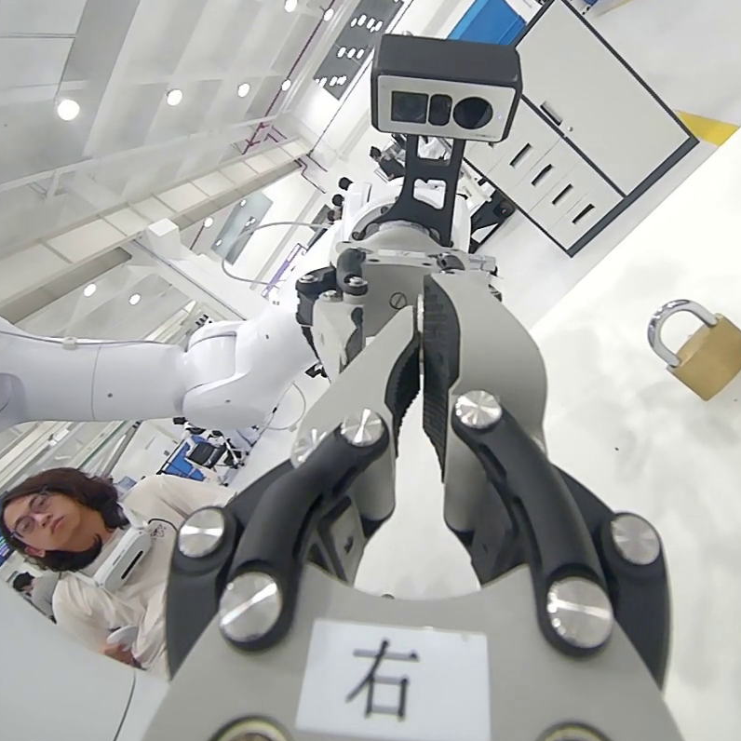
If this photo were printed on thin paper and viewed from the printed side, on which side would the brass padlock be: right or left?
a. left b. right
b
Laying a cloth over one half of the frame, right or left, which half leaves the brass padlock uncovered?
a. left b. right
a
